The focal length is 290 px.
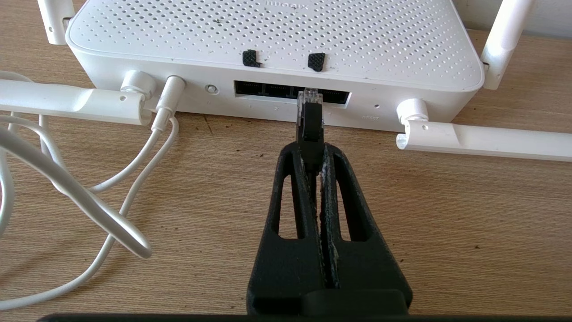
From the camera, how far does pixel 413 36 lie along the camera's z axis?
0.516 ft

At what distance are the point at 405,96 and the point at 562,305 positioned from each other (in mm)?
115

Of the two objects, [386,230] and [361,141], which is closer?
[386,230]

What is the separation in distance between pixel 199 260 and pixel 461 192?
137 millimetres

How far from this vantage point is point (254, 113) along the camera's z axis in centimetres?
16.0

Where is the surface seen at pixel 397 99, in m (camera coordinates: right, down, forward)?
(0.057, -0.035, 0.148)

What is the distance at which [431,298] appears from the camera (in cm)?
12.4

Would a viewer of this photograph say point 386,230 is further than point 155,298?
Yes

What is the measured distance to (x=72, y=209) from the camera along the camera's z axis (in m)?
0.13

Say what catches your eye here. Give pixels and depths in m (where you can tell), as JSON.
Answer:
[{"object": "ethernet cable", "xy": [310, 123]}, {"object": "router", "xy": [277, 40], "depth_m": 0.147}]

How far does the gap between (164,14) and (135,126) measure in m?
0.06

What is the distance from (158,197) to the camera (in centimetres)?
13.8

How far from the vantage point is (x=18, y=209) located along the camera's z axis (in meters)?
0.13

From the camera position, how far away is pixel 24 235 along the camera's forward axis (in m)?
0.12

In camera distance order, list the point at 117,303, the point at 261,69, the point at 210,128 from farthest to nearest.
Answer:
1. the point at 210,128
2. the point at 261,69
3. the point at 117,303

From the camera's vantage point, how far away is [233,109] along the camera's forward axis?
15.8 cm

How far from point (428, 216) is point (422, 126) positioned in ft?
0.15

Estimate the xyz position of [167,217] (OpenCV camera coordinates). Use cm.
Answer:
(-5.5, 2.3, 13.3)
